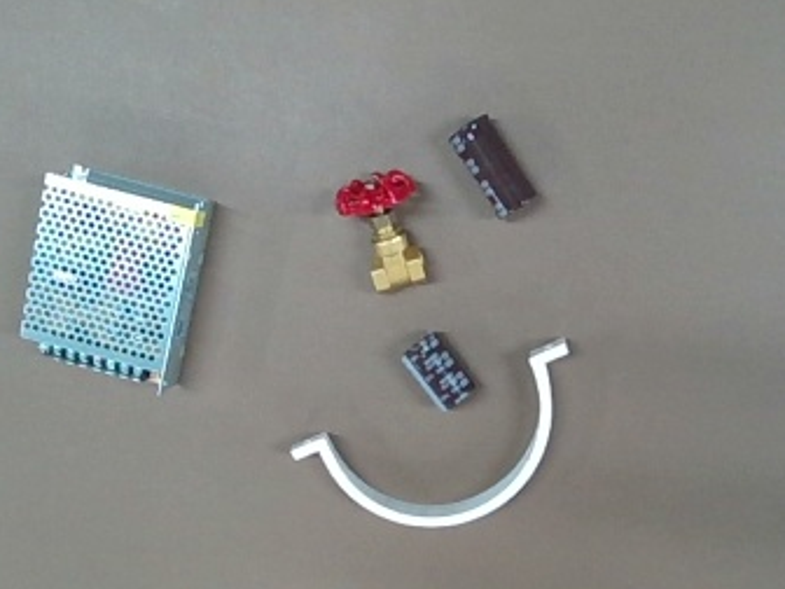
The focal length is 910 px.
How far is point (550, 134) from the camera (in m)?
0.589
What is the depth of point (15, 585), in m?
0.666
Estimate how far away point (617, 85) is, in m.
0.581
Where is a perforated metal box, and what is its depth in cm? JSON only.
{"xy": [117, 255], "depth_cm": 58.6}
